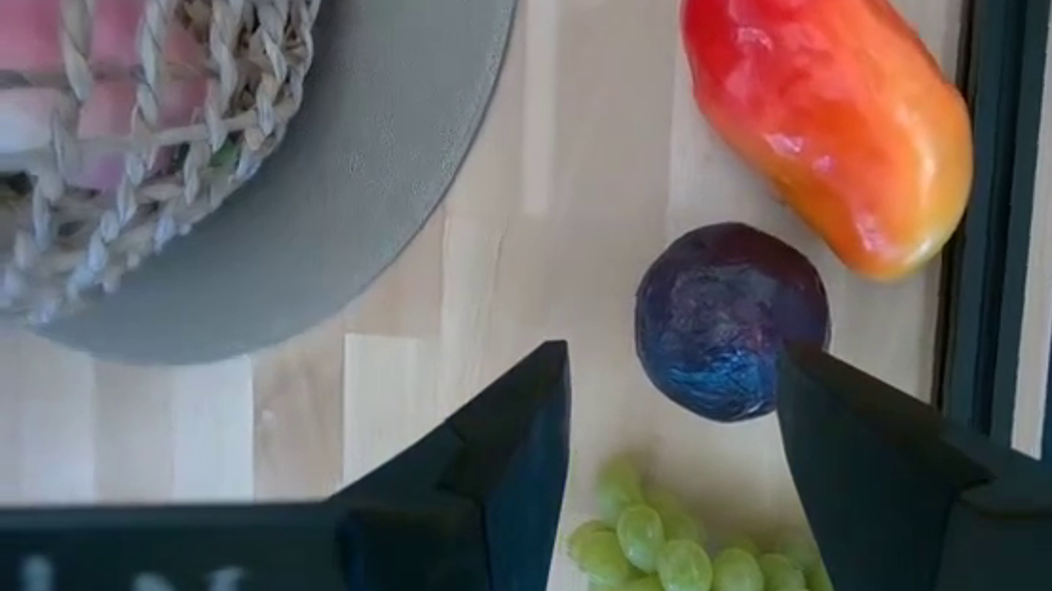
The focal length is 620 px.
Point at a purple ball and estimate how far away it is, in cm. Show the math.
Position in the image: (732, 318)
Edges: (665, 396), (786, 244)
Apparent span = sqrt((786 - 665)^2 + (396 - 244)^2) = 194 px
Physical span: about 6.3 cm
Depth = focal length * physical span / apparent span = 620 * 6.3 / 194 = 20.1 cm
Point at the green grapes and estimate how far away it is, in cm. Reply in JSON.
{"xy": [663, 559], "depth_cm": 20.5}
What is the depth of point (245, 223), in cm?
27.4
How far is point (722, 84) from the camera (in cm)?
19.0
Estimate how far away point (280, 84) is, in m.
0.23
